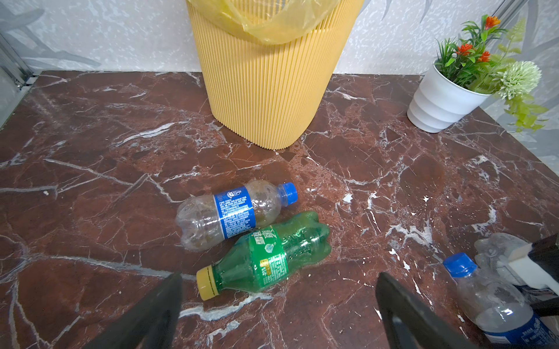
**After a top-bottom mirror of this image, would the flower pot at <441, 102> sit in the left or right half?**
right

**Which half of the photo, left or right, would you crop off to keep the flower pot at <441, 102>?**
left

